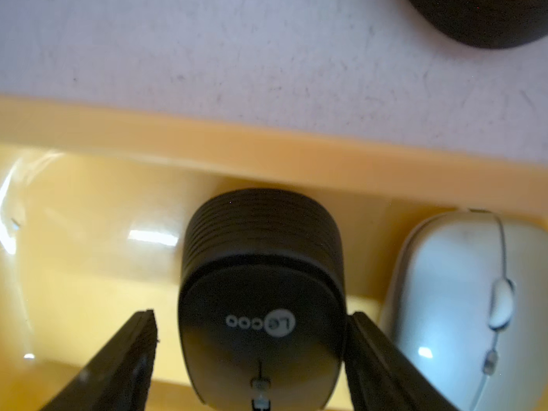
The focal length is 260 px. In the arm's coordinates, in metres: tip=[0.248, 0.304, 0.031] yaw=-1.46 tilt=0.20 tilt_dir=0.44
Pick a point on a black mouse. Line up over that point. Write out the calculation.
Black mouse: pixel (261, 289)
Where the gripper would land: (257, 328)
Error right in the image ≈ 0.001 m
Error up in the image ≈ 0.022 m
Image right, in the arm's axes = (cos(yaw), sin(yaw)) = (cos(-1.46), sin(-1.46)) = (0.111, -0.994)
Image up, in the arm's axes = (-sin(yaw), cos(yaw)) = (0.994, 0.111)
Move = error right × image right + error up × image up = 0.001 × (0.111, -0.994) + 0.022 × (0.994, 0.111) = (0.022, 0.001) m
Goal = tip + move = (0.248, 0.304) + (0.022, 0.001) = (0.270, 0.305) m
Length of the move = √(0.022² + 0.001²) = 0.022 m
Already lined up (within 0.02 m)? 0.022 ≥ 0.02, so no
